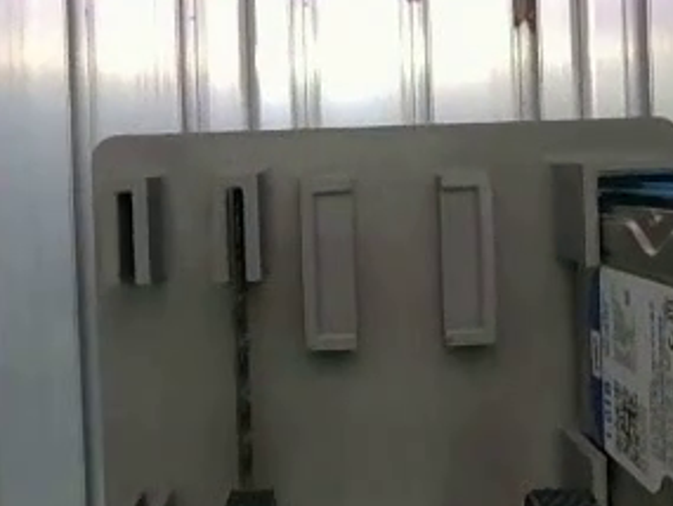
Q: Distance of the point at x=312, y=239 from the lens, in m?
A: About 0.319 meters
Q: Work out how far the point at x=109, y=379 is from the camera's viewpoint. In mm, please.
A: About 334 millimeters
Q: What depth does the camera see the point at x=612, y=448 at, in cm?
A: About 29.5 centimeters
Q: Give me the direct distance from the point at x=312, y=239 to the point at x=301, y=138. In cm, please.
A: About 3.6 centimeters
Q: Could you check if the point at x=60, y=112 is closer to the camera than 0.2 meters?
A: No
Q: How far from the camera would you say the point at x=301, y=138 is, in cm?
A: About 32.5 centimeters
